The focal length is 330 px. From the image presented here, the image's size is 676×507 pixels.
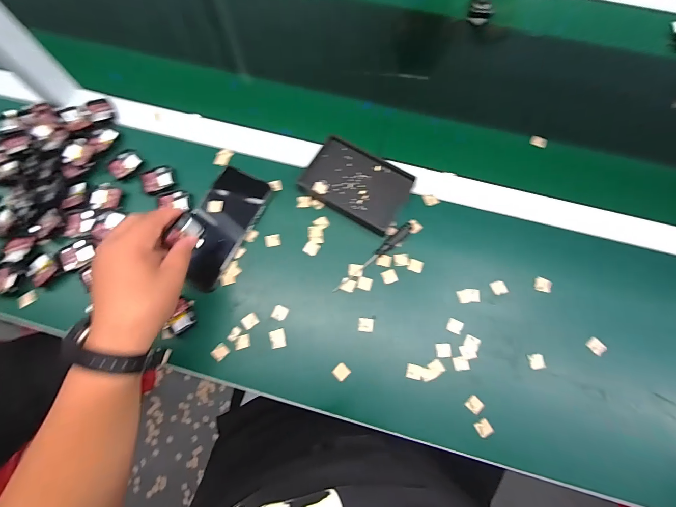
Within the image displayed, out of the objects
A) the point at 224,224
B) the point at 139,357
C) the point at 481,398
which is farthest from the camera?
the point at 224,224

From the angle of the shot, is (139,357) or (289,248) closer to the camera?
(139,357)

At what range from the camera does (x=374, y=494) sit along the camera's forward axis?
0.300 metres

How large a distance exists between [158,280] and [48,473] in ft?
0.578

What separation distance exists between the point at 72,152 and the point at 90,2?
619 mm

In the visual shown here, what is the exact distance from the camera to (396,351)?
0.394 meters

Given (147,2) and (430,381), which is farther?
(147,2)

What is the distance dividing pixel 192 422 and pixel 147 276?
3.052ft

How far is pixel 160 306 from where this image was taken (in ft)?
1.029

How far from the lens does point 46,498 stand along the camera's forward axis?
267 mm

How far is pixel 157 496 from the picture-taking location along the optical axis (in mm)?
965

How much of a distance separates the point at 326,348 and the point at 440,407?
14.7 centimetres

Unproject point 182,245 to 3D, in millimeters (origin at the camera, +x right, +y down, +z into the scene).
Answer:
(-169, -9, 354)

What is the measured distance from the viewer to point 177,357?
39.4 cm

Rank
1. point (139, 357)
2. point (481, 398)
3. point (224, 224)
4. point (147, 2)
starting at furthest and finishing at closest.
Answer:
point (147, 2) > point (224, 224) > point (481, 398) > point (139, 357)

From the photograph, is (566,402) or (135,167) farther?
(135,167)

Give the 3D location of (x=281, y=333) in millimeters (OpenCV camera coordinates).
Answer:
(-69, 97, 399)

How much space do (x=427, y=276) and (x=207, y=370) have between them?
11.57 inches

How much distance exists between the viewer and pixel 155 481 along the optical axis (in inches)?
38.39

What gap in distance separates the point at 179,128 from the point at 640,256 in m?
0.656

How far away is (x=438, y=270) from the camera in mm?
421

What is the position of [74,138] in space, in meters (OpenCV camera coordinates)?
(-0.369, -0.161, 0.456)

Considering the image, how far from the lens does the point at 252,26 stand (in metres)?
0.913
